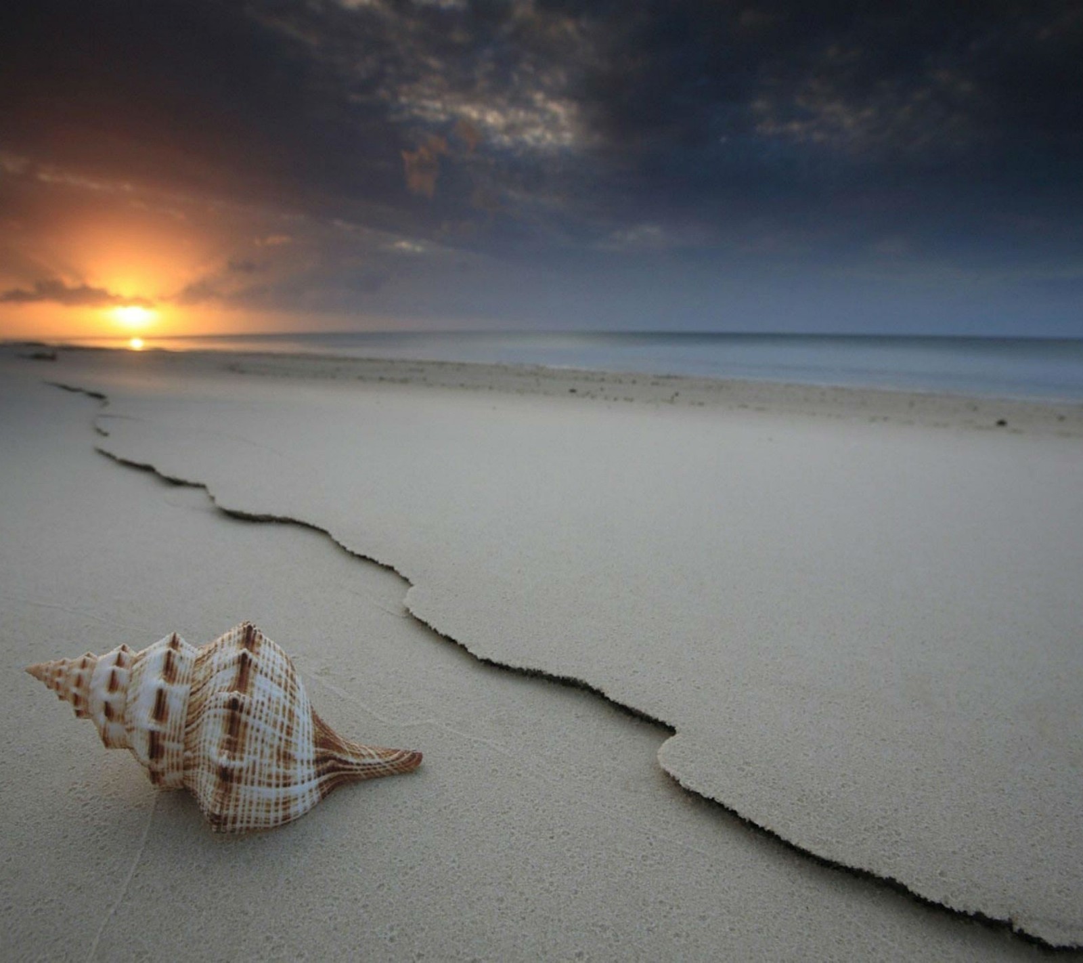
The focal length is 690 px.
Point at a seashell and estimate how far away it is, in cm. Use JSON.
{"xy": [221, 726], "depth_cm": 21.0}
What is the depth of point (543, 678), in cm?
30.1
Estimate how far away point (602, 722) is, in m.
0.275
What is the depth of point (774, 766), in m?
0.250
